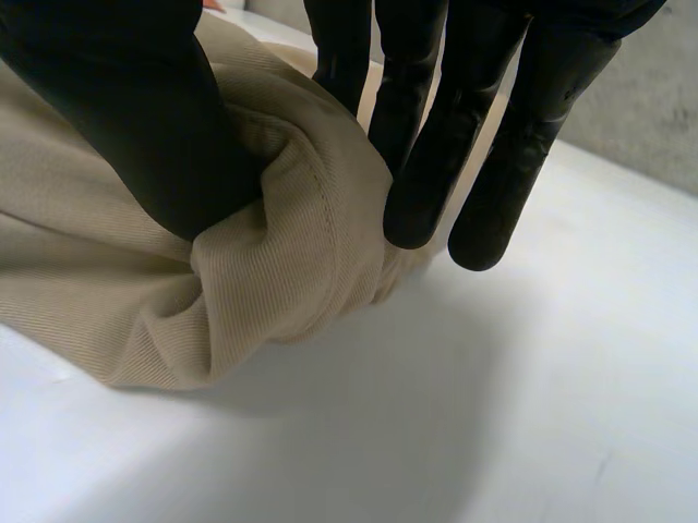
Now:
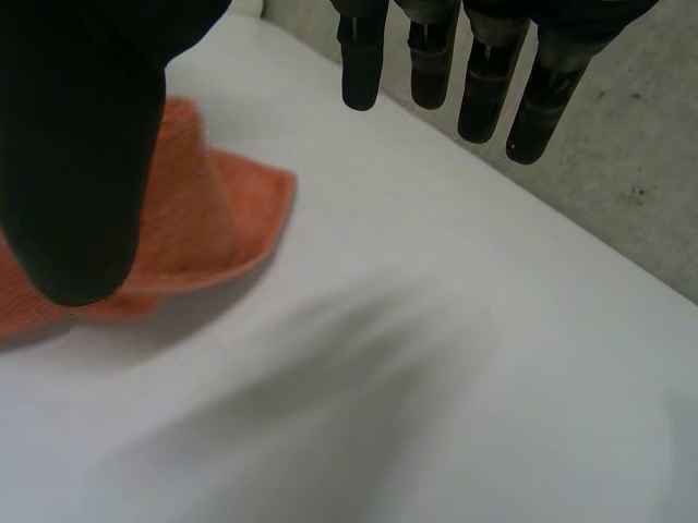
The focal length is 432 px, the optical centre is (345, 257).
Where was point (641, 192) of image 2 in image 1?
[685, 114]
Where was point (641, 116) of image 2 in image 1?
[676, 29]
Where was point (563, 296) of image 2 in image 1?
[636, 215]
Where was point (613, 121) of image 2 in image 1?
[643, 42]
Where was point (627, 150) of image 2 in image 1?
[663, 71]
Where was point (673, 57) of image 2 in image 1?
out of view
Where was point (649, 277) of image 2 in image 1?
out of view
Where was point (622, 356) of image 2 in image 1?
out of view
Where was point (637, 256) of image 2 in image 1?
[690, 187]
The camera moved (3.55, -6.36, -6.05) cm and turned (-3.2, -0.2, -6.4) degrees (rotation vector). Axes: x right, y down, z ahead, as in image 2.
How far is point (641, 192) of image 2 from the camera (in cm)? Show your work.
Match in image 1: (685, 114)
Lens distortion: small
Without the rotation = (685, 114) rotated by (3.2, 0.2, 6.4) degrees = (709, 126)
Disparity in x = 709 − 641 = 68 px
Pixels from centre = 709 − 345 = 364 px
Depth = (focal length × move right − pixels from centre × move ahead) / disparity = (432 × 3.55 − 364 × (-6.05)) / 68 = (1533.6 − (-2202.2)) / 68 = 3735.8 / 68 = 54.9 cm
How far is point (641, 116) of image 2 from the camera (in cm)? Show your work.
Match in image 1: (676, 29)
Lens distortion: small
Without the rotation = (676, 29) rotated by (3.2, 0.2, 6.4) degrees = (714, 37)
Disparity in y = 37 − 116 = -79 px
Pixels from centre = 37 − 257 = -220 px
Depth = (focal length × move down − pixels from centre × move ahead) / disparity = (432 × (-6.36) − (-220) × (-6.05)) / (-79) = (-2747.52 − 1331) / (-79) = -4078.52 / (-79) = 51.6 cm
